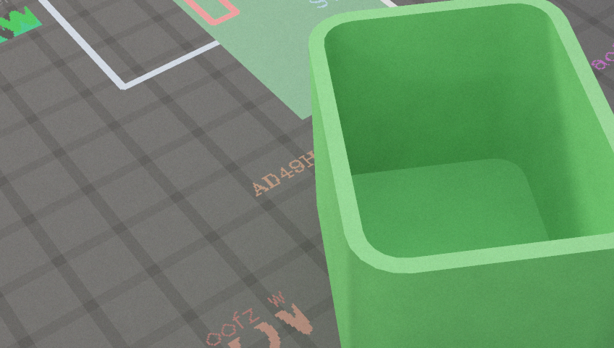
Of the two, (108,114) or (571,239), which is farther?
(108,114)

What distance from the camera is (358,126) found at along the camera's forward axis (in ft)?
1.233

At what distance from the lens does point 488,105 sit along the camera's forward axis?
0.376 metres

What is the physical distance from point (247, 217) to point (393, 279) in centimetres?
12.7

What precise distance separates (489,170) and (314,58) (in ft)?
0.335

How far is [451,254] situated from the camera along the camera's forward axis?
26.9 cm

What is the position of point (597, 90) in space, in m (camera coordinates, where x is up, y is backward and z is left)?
(0.026, -0.311, -0.090)

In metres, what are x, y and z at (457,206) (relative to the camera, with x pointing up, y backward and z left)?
(-0.012, -0.381, -0.057)

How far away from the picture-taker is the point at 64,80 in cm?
44.6

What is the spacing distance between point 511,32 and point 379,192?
8.0 cm

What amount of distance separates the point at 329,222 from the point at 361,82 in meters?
0.058

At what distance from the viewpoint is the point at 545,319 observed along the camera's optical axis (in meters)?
0.289

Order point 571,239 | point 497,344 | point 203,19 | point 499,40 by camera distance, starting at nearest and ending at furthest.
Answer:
point 571,239
point 497,344
point 499,40
point 203,19

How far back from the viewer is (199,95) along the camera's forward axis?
435 mm

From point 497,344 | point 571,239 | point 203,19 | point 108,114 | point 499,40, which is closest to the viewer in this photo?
point 571,239

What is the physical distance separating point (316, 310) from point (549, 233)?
9.0 cm

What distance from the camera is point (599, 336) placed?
300 millimetres

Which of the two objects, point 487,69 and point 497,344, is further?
point 487,69

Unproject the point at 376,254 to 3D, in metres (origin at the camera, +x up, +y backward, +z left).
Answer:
(-0.022, -0.271, -0.019)

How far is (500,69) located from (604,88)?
85 millimetres

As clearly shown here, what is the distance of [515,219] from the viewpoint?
0.376 metres

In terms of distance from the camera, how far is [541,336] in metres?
0.295
